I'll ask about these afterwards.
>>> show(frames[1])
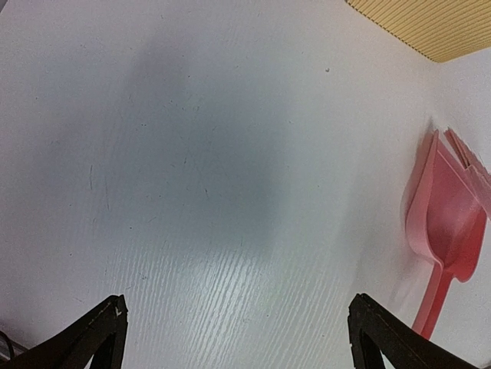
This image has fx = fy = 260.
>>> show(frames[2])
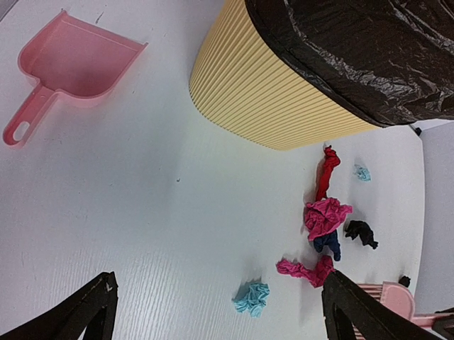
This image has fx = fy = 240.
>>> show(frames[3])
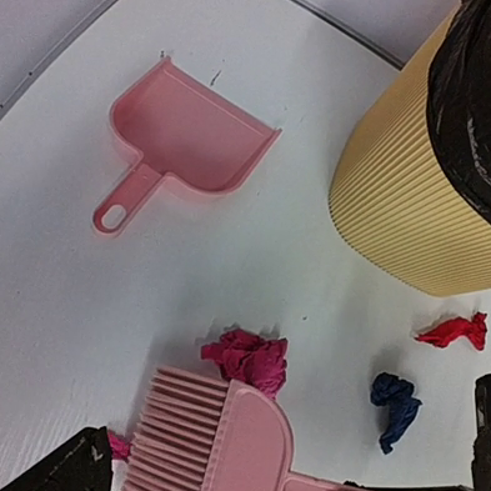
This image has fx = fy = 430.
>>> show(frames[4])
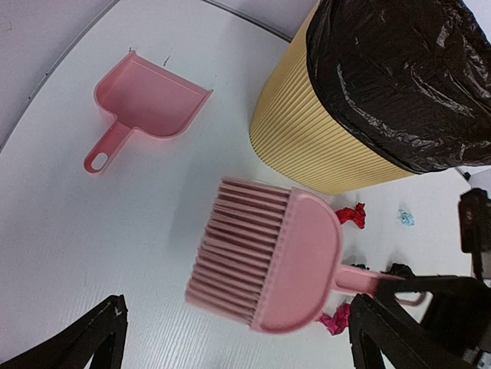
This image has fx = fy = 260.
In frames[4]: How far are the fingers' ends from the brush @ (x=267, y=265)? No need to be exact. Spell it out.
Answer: One hundred one millimetres
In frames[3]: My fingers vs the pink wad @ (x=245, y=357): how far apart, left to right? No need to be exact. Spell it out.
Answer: Thirty-eight millimetres to the left
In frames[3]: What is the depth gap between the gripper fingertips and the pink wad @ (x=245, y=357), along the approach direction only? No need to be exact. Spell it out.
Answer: One hundred ninety-three millimetres
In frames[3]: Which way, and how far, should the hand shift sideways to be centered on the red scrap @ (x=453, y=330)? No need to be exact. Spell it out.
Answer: One hundred seventy-one millimetres to the right
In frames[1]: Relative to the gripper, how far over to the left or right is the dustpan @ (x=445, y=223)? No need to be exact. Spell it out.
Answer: Two hundred thirty millimetres to the right
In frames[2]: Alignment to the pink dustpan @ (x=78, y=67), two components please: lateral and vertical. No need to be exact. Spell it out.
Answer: One hundred seventy-nine millimetres to the left / ninety-two millimetres up
